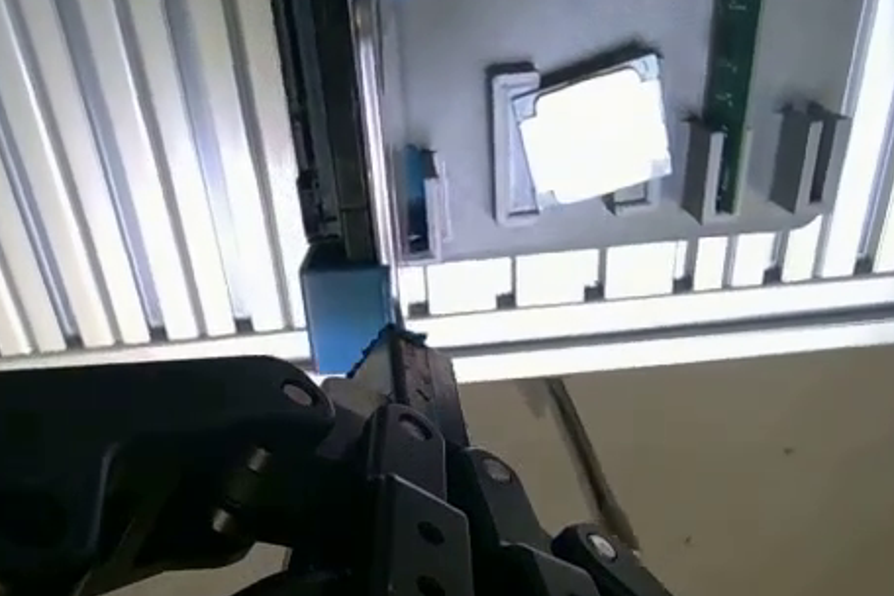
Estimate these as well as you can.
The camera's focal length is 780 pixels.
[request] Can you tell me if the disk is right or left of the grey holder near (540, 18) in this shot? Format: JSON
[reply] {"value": "left"}
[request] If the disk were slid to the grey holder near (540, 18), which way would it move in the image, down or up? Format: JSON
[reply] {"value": "up"}
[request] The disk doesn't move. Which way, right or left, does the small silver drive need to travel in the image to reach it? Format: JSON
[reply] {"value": "left"}
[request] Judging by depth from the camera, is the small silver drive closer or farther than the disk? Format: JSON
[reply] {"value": "farther"}
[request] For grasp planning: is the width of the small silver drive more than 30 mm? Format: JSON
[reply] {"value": true}
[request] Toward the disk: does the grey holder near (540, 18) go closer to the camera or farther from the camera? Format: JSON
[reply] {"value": "closer"}
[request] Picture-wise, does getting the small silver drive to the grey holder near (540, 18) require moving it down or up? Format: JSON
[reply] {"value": "up"}
